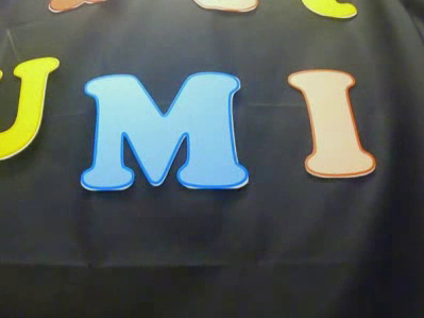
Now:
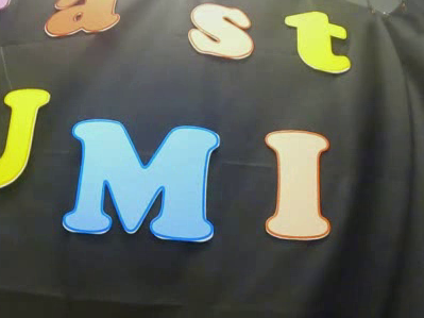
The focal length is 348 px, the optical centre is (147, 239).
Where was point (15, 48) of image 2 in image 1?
[21, 28]
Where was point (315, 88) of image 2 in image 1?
[327, 32]
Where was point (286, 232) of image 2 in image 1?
[328, 170]
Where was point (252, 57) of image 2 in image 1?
[258, 10]
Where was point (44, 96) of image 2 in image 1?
[53, 62]
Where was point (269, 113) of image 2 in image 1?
[286, 56]
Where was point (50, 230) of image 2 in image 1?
[68, 193]
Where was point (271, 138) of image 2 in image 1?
[294, 79]
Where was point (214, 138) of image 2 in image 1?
[234, 81]
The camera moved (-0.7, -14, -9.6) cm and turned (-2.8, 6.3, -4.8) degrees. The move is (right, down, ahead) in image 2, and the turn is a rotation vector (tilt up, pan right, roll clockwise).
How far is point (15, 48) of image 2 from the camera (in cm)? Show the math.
Same point in image 1: (21, 28)
Lens distortion: too large to triangulate
Depth by eye ≈ 77.1 cm
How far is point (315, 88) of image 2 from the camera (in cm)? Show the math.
Same point in image 1: (327, 32)
Lens distortion: too large to triangulate
Depth by eye ≈ 74.4 cm
